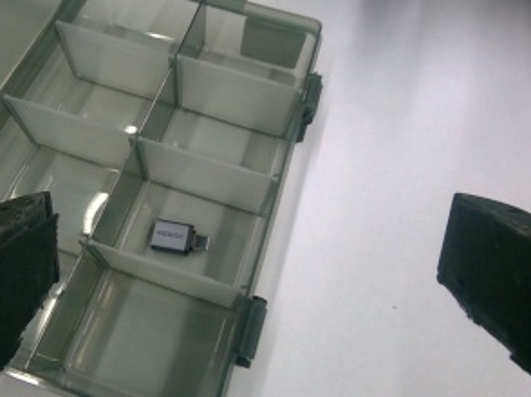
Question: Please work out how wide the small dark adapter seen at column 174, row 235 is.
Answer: About 1.4 cm.

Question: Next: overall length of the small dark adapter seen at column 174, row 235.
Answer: About 2.7 cm.

